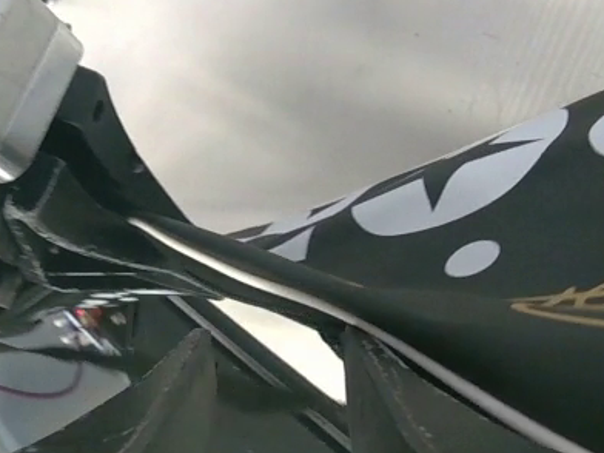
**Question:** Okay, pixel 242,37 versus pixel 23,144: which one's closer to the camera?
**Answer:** pixel 23,144

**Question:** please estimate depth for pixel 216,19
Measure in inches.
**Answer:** 18.0

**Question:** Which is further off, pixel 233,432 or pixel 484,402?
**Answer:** pixel 233,432

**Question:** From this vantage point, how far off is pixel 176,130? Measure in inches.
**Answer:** 20.2

